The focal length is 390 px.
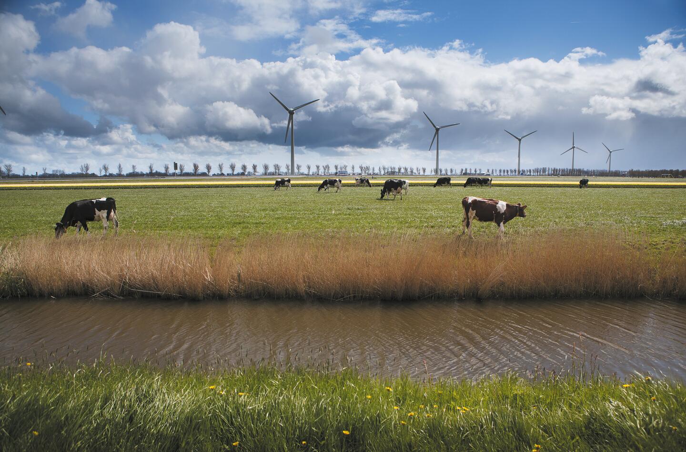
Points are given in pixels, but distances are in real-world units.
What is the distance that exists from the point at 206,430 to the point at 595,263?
536 inches

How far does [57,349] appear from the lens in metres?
9.33

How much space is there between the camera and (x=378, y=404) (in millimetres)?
5309

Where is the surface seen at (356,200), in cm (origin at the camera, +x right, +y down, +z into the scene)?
(155, -293, 4491)

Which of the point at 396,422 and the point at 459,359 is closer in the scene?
the point at 396,422

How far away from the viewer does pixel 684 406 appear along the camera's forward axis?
4777 mm

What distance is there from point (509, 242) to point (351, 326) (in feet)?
25.3

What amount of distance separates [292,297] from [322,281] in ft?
3.95

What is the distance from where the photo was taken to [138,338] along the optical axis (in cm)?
1020

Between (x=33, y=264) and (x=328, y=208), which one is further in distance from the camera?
(x=328, y=208)

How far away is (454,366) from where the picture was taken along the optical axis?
841cm

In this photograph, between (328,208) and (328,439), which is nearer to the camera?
(328,439)

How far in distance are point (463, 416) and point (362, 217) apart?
24.2m

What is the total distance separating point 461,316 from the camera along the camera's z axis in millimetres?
11758

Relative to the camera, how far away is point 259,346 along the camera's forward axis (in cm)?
966

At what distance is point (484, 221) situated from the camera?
20953 mm

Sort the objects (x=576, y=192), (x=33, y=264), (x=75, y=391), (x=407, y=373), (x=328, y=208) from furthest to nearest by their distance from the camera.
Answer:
(x=576, y=192) → (x=328, y=208) → (x=33, y=264) → (x=407, y=373) → (x=75, y=391)

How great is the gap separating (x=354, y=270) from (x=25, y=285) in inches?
450

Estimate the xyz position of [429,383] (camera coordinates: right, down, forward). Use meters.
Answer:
(1.42, 2.58, 6.45)

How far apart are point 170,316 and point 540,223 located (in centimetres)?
2267

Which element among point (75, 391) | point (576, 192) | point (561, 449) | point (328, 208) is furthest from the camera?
point (576, 192)

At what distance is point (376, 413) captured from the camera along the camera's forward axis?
4883mm

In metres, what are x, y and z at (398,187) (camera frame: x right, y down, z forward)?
(6.80, -4.71, 48.75)
